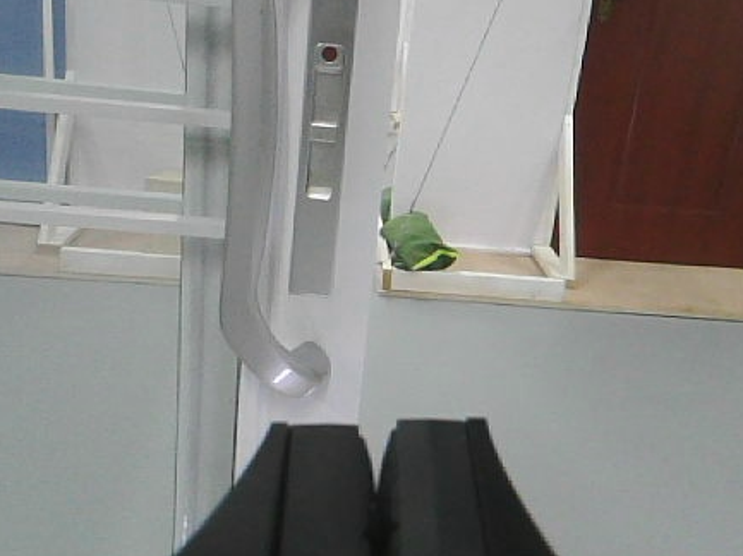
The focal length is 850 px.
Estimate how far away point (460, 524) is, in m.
0.09
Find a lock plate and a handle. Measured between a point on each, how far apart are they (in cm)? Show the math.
Lock plate: pixel (325, 114), depth ≈ 49.7 cm
Handle: pixel (249, 199), depth ≈ 47.4 cm
Difference in the image plane ≈ 6.6 cm
Depth difference = 49.7 - 47.4 = 2.3 cm
Straight-line distance = sqrt(difference in the image plane^2 + depth difference^2) = sqrt(6.6^2 + 2.3^2) = 7.0 cm
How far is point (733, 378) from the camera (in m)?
2.41
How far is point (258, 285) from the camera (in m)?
0.52
